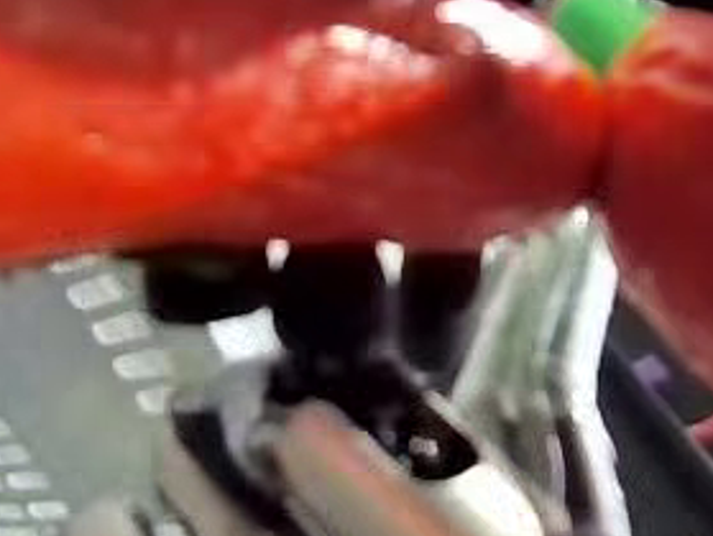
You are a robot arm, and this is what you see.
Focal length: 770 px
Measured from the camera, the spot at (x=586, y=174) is 13.2 cm away.
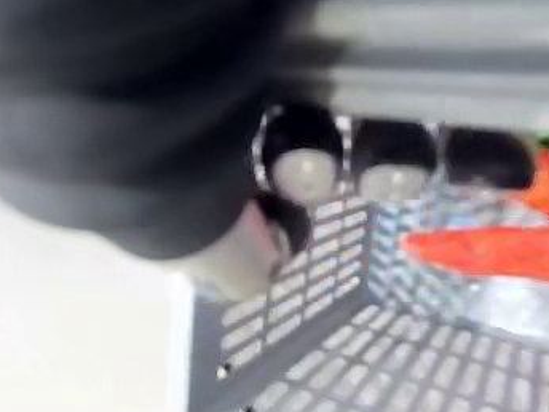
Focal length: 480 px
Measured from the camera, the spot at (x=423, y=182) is 10.0 cm away.
